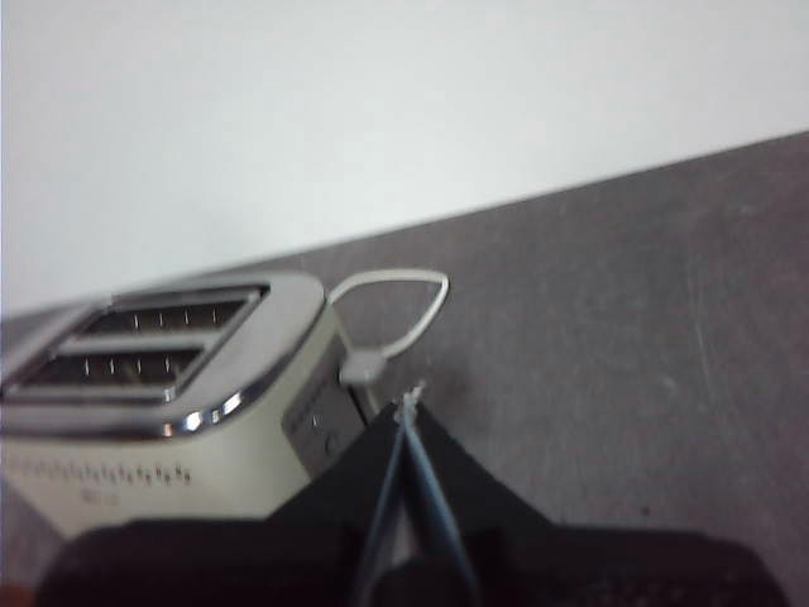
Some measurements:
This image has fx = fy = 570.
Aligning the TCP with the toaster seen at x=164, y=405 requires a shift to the left.
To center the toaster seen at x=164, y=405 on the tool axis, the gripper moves 0.131 m left and 0.087 m down.
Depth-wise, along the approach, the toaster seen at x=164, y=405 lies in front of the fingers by 0.146 m.
